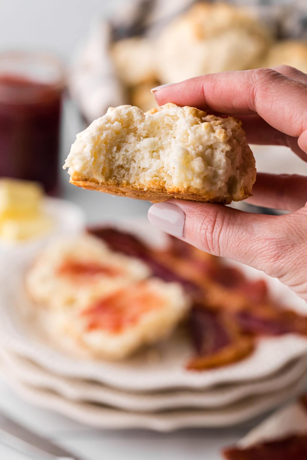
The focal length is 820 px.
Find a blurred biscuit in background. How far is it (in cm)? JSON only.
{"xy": [210, 43], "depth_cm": 43.5}
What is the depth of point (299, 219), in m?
0.22
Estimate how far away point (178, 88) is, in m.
0.24
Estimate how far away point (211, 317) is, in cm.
33.8
